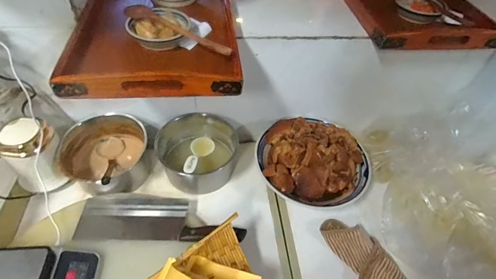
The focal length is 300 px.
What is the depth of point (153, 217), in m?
0.589
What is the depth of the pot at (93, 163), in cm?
66.9
